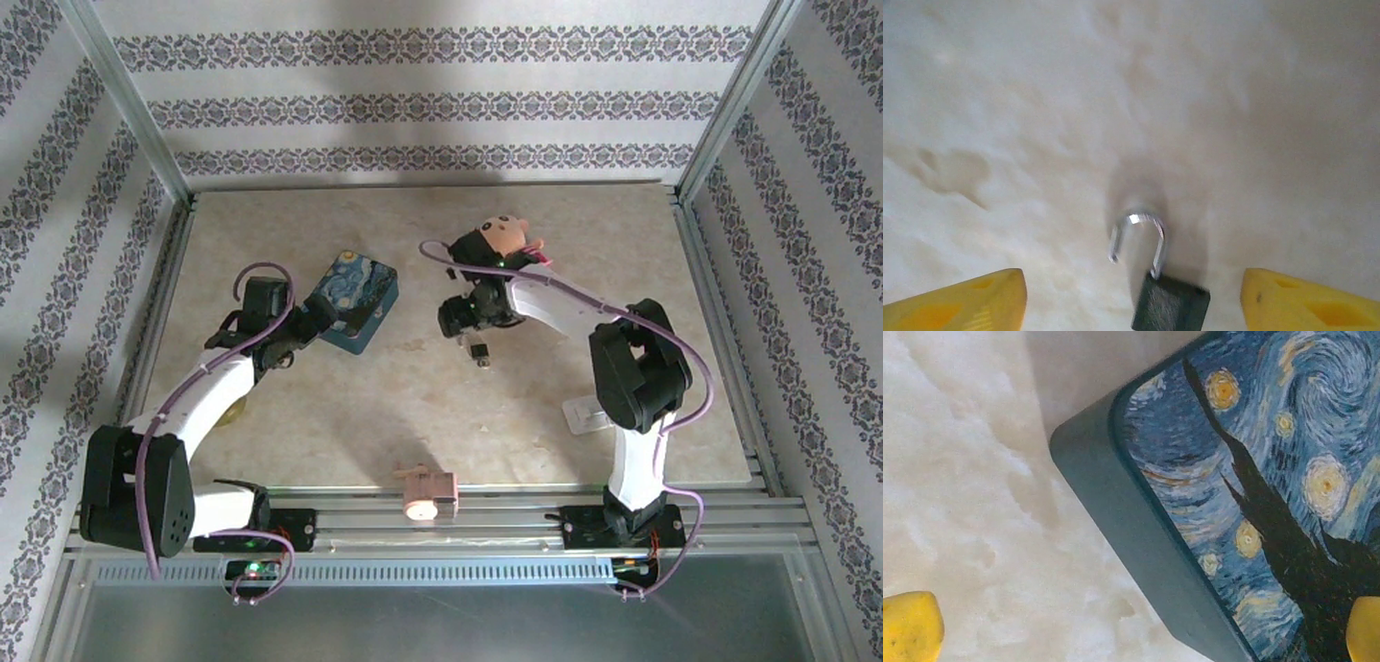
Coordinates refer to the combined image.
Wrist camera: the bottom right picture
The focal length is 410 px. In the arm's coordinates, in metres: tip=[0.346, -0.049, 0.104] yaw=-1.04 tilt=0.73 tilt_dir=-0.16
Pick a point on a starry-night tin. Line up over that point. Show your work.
Starry-night tin: pixel (1305, 452)
Going straight down, the gripper lands at: (1037, 562)
Error right in the image ≈ 0.071 m
Error up in the image ≈ 0.044 m
Image right, in the arm's axes = (cos(yaw), sin(yaw)) = (cos(-1.04), sin(-1.04)) = (0.506, -0.862)
Image up, in the arm's axes = (-sin(yaw), cos(yaw)) = (0.862, 0.506)
Move = error right × image right + error up × image up = 0.071 × (0.506, -0.862) + 0.044 × (0.862, 0.506) = (0.074, -0.039) m
Goal = tip + move = (0.346, -0.049) + (0.074, -0.039) = (0.420, -0.088) m
Distance to move = √(0.074² + (-0.039)²) = 0.084 m
Lined up already (within 0.02 m)? 0.084 ≥ 0.02, so no
